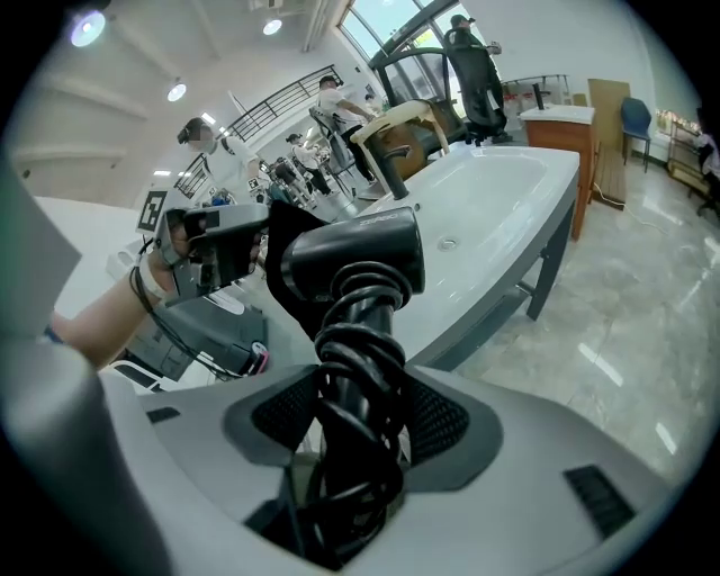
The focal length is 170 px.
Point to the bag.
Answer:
[288, 234]

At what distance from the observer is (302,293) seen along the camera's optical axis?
142mm

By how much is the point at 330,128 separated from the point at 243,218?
236.4cm

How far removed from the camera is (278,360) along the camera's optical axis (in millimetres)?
1057

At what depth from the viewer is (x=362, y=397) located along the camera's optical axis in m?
0.087

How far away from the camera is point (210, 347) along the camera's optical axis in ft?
2.663

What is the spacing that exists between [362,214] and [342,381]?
472mm

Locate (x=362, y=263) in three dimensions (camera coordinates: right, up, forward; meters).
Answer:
(0.003, 0.014, 0.122)

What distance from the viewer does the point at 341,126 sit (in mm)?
1623

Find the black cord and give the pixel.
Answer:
[358, 383]

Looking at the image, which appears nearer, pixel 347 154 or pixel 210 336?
pixel 210 336

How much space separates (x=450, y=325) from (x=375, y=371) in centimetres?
13.8

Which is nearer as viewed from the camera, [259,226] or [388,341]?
[388,341]

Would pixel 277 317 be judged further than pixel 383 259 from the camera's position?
Yes

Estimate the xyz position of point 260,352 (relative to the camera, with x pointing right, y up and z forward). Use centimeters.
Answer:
(-69.6, -49.2, 104.0)

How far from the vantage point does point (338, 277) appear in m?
0.126

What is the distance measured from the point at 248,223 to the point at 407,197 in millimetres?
406

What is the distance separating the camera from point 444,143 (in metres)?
0.540

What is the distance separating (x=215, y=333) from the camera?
2.820 ft
